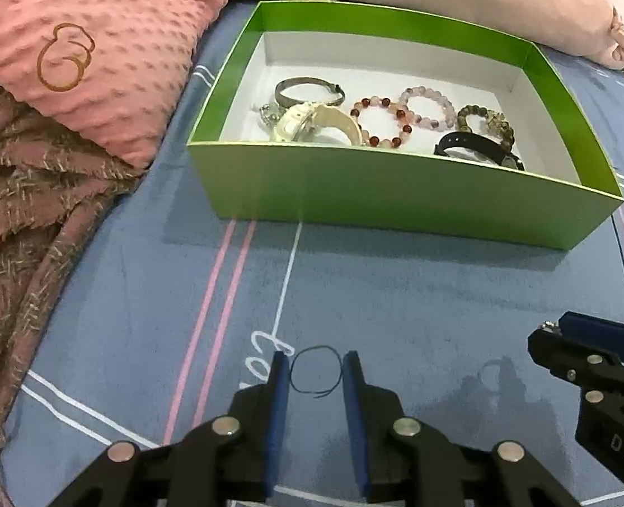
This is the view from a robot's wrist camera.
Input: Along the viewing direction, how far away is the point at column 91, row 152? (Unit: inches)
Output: 8.7
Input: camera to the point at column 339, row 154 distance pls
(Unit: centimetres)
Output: 16.7
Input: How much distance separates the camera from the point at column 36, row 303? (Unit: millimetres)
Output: 181
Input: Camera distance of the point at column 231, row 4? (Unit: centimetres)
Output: 41.1
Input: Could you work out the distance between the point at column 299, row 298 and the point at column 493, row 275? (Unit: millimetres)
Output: 132
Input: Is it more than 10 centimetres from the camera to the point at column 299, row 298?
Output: Yes.
